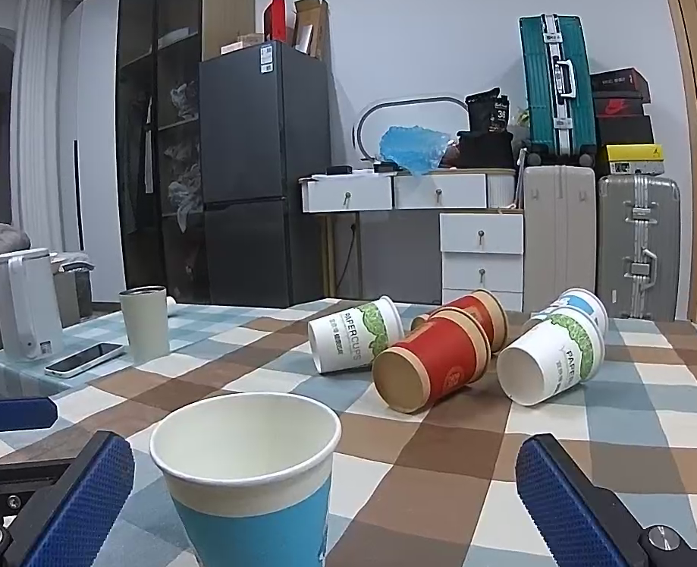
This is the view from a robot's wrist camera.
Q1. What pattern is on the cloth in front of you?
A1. Checks

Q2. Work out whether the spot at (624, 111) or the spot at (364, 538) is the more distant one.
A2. the spot at (624, 111)

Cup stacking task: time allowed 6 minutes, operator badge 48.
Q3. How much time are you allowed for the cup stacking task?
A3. You are allowed 6 minutes for the cup stacking task.

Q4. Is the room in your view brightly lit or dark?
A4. Brightly lit

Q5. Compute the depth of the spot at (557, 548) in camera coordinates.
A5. ~8.2 cm

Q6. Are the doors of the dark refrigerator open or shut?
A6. The refrigerator's doors are shut.

